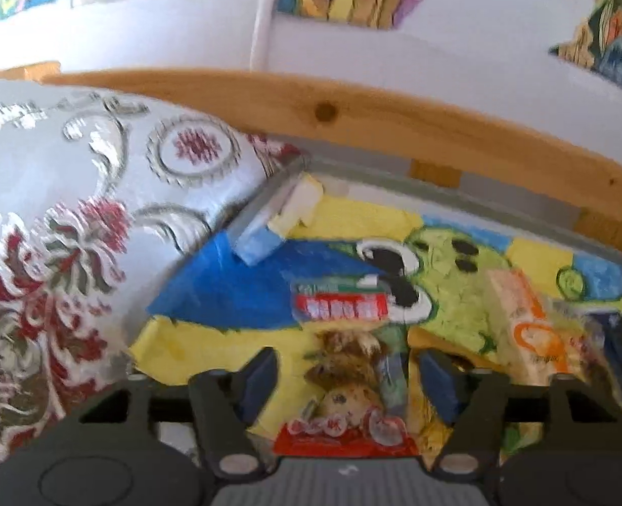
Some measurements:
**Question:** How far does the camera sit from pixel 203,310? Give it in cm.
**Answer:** 20.5 centimeters.

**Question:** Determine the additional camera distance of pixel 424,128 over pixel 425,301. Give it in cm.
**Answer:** 5.2 centimeters.

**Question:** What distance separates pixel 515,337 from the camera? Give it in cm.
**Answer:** 19.3 centimeters.

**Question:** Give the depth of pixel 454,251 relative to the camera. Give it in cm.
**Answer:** 30.1 centimeters.

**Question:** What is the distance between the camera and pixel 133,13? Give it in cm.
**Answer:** 36.2 centimeters.

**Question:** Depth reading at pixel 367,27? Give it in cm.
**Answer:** 33.3 centimeters.

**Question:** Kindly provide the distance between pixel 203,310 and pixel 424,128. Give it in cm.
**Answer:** 23.7 centimeters.

